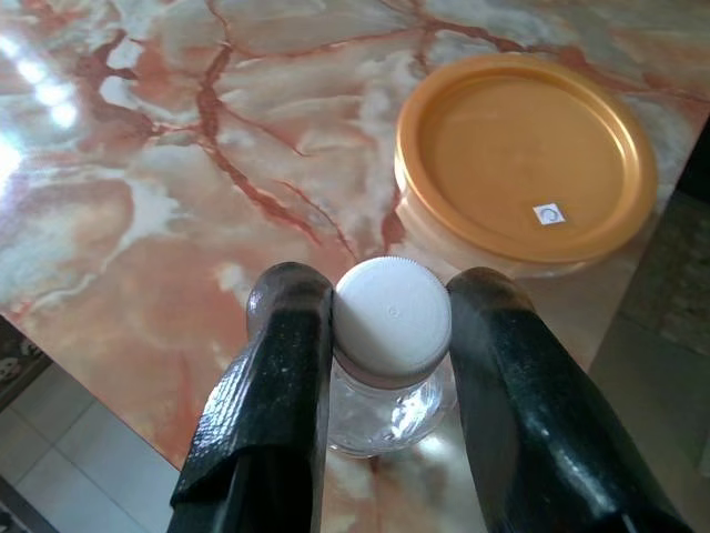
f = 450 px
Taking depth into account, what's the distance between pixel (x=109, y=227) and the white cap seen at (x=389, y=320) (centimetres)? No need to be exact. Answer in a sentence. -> The segment joining pixel (x=109, y=227) and the white cap seen at (x=389, y=320) has a length of 22 cm.
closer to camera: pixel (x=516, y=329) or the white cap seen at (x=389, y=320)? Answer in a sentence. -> Of pixel (x=516, y=329) and the white cap seen at (x=389, y=320), the camera is closer to pixel (x=516, y=329).
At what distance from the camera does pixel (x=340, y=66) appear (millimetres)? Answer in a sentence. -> The distance from the camera to pixel (x=340, y=66) is 316 mm.
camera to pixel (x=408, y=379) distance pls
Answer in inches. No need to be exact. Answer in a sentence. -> The range from the camera to pixel (x=408, y=379) is 4 in.
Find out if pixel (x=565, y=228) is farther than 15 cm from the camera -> Yes
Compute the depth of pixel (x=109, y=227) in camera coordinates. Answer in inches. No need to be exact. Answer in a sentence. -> Pixel (x=109, y=227) is at a depth of 10 in.
